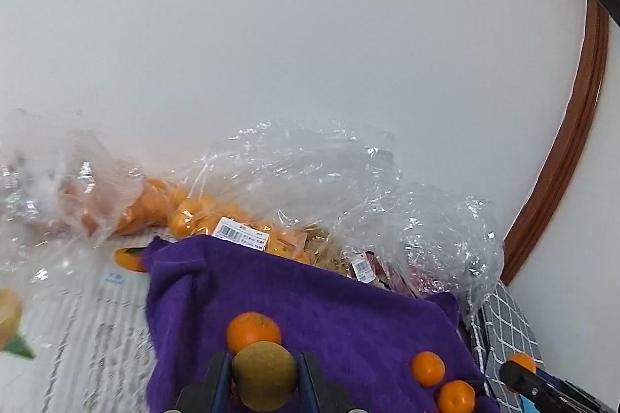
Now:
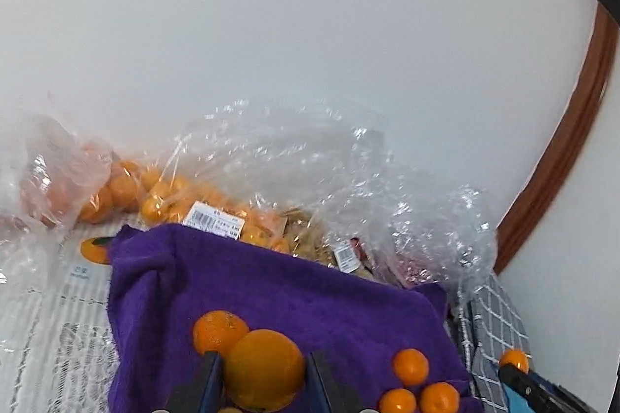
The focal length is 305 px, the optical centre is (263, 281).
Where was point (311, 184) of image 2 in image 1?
[328, 202]
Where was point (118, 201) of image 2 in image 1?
[148, 215]
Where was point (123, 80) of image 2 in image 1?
[150, 102]
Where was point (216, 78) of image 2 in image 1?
[237, 103]
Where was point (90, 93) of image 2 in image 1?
[119, 114]
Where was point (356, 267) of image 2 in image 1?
[373, 279]
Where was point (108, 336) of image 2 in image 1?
[145, 335]
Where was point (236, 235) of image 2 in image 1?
[262, 248]
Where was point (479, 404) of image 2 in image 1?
[494, 404]
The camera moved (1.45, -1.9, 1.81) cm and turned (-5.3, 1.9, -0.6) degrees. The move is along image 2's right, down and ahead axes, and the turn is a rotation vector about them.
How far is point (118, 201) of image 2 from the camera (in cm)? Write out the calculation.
Same point in image 1: (148, 215)
Lens distortion: too large to triangulate
Depth by eye ≈ 28.6 cm
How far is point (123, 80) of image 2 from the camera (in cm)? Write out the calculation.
Same point in image 1: (150, 102)
Lens distortion: too large to triangulate
Depth by eye ≈ 26.8 cm
